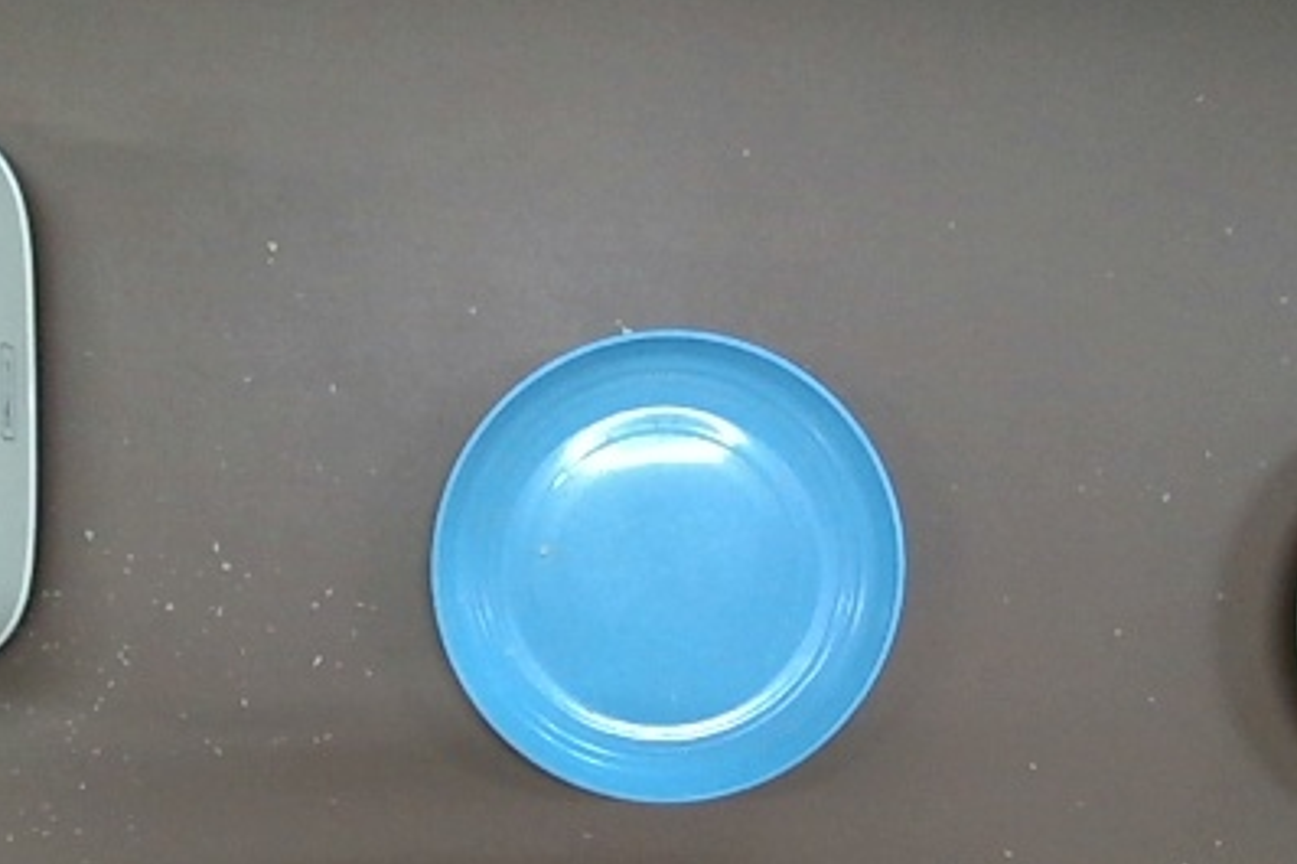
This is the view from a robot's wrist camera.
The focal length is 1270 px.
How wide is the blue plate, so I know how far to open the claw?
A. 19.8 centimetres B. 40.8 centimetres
A
